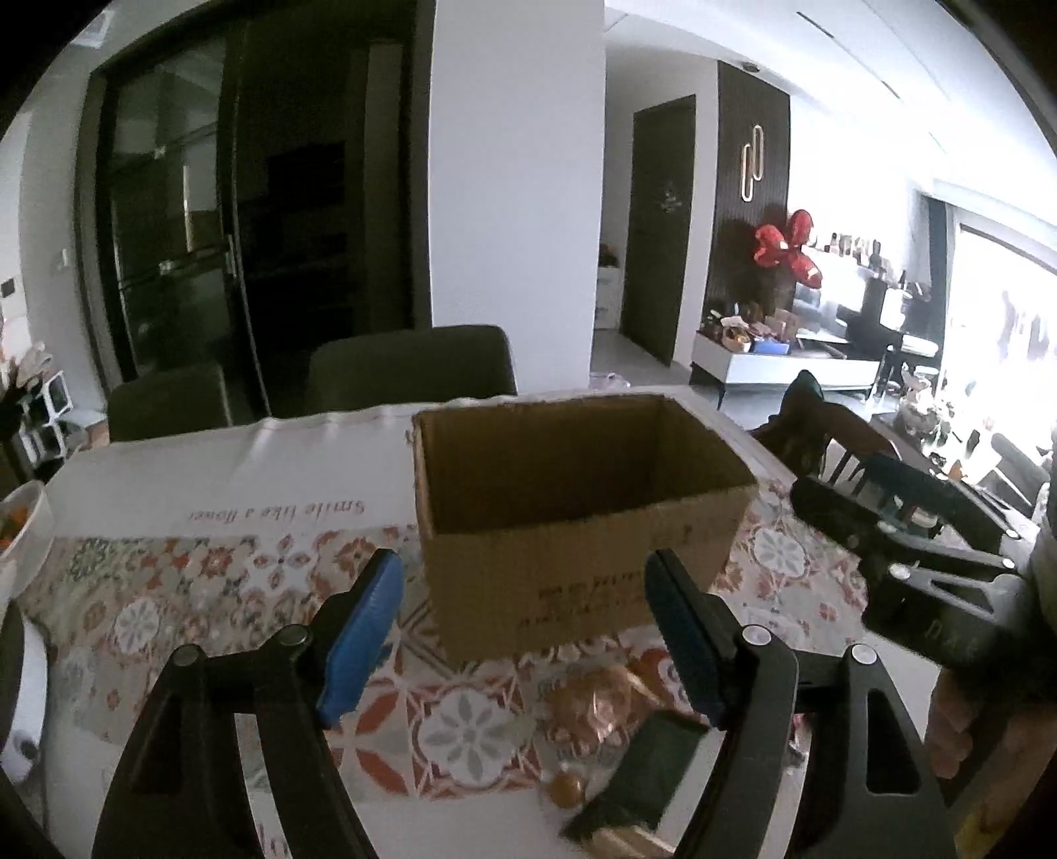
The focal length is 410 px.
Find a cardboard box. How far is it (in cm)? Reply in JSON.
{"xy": [581, 522], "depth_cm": 21.9}
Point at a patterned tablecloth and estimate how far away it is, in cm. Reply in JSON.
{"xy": [198, 594], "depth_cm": 30.9}
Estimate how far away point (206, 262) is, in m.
1.06
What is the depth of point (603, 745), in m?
0.23
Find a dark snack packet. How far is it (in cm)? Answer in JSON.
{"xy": [633, 786], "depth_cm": 19.5}
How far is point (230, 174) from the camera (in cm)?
90.6
